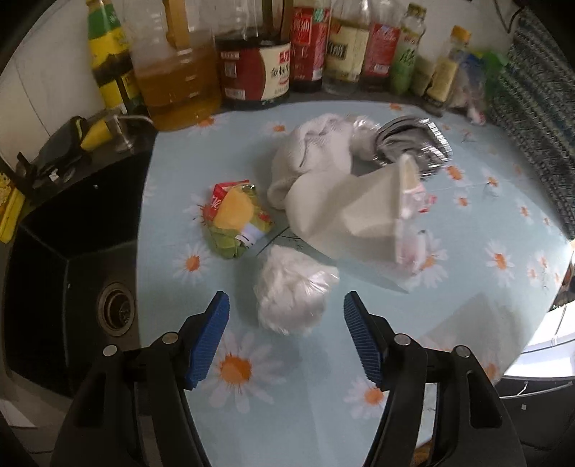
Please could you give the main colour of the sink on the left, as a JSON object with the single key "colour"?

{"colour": "black"}

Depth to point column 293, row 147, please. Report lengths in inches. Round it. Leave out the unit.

6

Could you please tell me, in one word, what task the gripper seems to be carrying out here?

Cleaning

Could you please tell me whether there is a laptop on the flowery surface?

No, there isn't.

